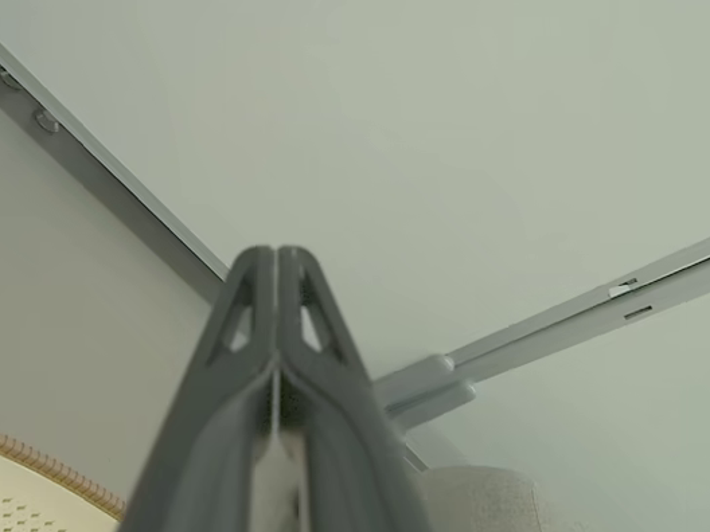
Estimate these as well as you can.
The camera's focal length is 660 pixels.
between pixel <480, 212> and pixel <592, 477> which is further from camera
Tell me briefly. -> Pixel <592, 477> is farther.
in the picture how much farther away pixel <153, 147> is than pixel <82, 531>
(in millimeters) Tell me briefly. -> Pixel <153, 147> is farther by 288 millimetres.
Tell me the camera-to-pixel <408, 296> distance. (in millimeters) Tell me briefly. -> It's roughly 903 millimetres from the lens.
